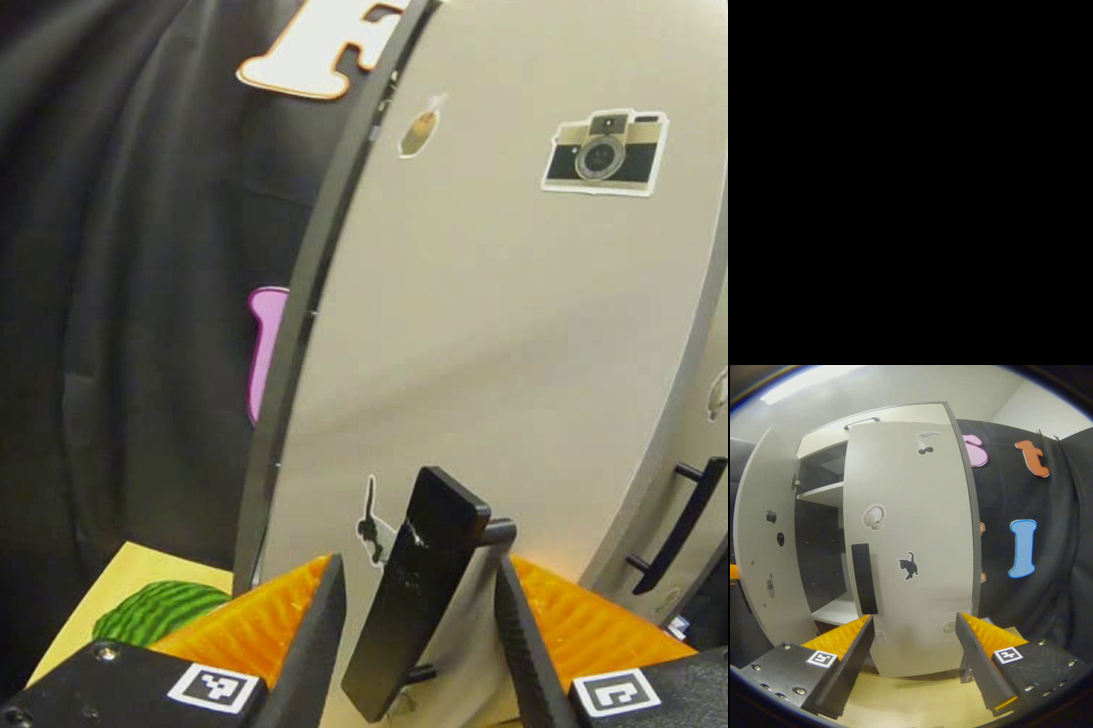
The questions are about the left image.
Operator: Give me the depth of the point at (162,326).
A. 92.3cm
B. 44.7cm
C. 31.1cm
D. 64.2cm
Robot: D
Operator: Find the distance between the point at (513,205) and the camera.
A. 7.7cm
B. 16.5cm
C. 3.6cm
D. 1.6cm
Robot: B
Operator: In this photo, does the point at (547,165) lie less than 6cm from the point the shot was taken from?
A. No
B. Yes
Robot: A
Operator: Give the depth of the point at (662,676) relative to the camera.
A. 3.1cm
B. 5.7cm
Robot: B
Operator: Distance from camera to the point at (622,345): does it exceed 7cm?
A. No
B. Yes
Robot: B
